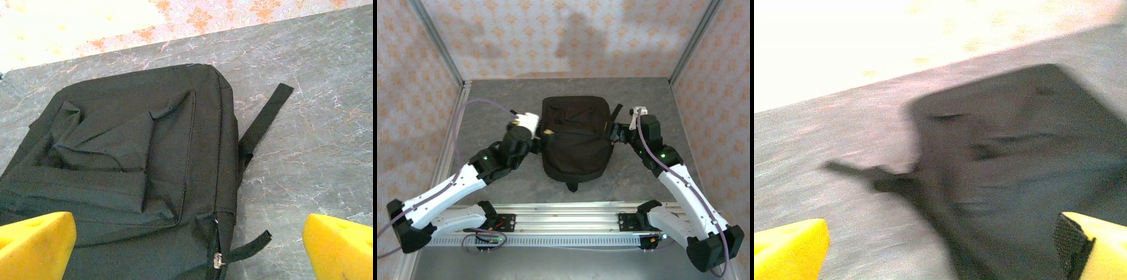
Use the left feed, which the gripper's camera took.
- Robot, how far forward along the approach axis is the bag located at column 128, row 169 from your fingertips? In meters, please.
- 0.15 m.
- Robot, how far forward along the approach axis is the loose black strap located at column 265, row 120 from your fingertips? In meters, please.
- 0.28 m.
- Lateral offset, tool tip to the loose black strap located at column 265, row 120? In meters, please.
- Right: 0.13 m.
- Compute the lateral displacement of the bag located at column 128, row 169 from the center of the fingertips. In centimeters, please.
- Left: 7 cm.
